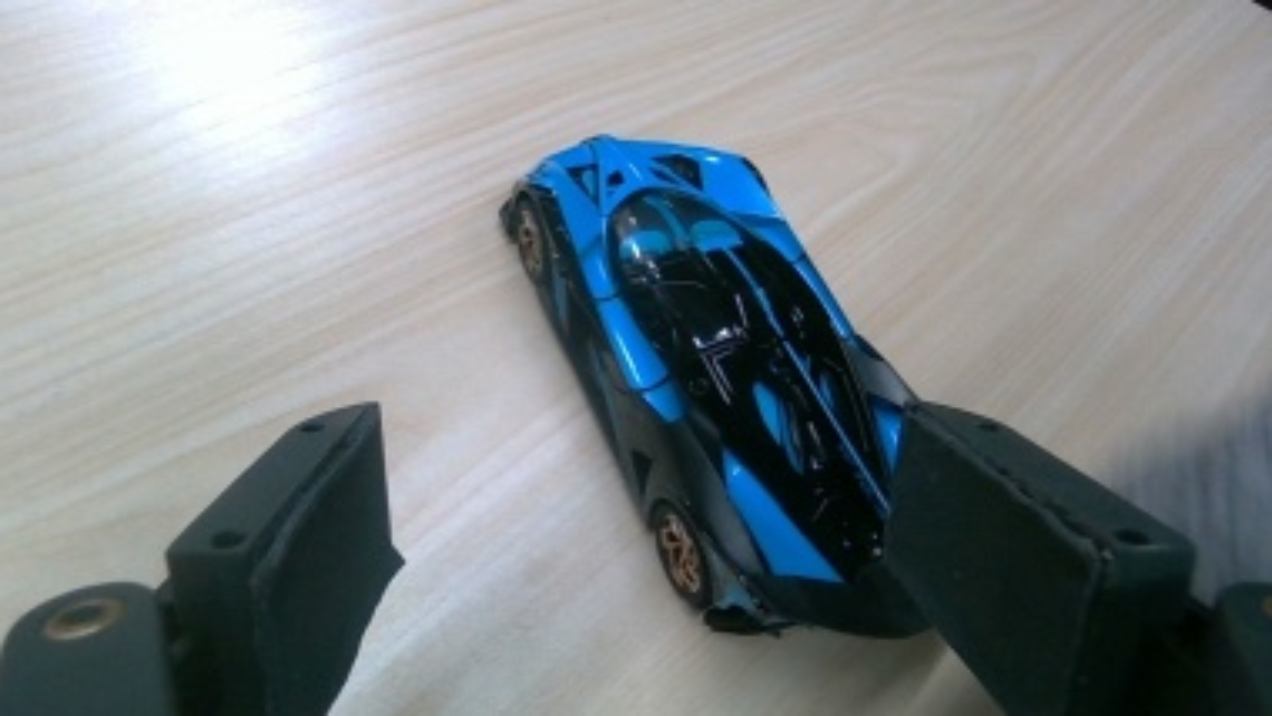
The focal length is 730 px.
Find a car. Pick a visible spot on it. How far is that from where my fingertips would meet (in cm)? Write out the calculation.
Where the fingertips would meet: pixel (631, 450), depth ≈ 11.4 cm
Car: pixel (748, 399), depth ≈ 15.4 cm
Forward = object depth - fingertip depth = 15.4 - 11.4 = 4.0 cm
Right of the fingertips ≈ 2.8 cm
Down from the fingertips ≈ -0.8 cm
Total distance = √(forward² + right² + down²) = √(4.0² + 2.8² + (-0.8)²) = 4.9 cm
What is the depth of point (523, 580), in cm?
15.4
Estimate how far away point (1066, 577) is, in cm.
6.9
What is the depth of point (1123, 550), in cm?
6.4
